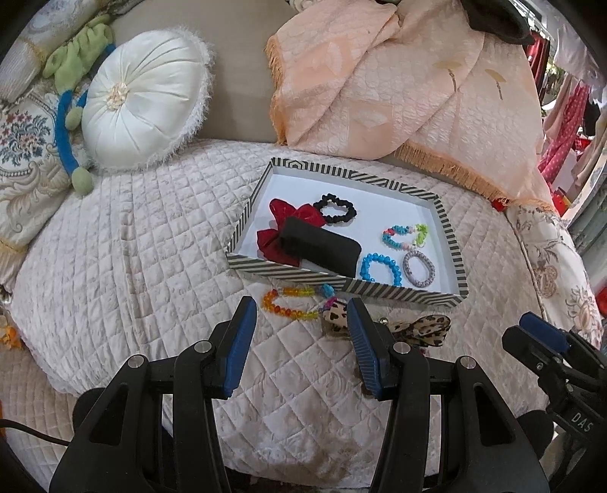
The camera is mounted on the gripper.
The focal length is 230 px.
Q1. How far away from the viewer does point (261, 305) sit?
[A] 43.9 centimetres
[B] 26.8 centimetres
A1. [B] 26.8 centimetres

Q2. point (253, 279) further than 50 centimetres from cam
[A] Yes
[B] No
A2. [B] No

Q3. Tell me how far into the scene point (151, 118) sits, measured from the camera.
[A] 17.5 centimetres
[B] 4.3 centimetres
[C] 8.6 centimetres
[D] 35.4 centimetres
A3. [D] 35.4 centimetres

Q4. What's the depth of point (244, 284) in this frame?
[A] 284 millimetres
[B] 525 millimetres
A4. [A] 284 millimetres

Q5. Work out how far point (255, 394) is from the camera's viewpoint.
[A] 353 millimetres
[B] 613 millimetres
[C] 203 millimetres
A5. [C] 203 millimetres

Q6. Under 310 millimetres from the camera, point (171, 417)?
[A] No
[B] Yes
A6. [B] Yes

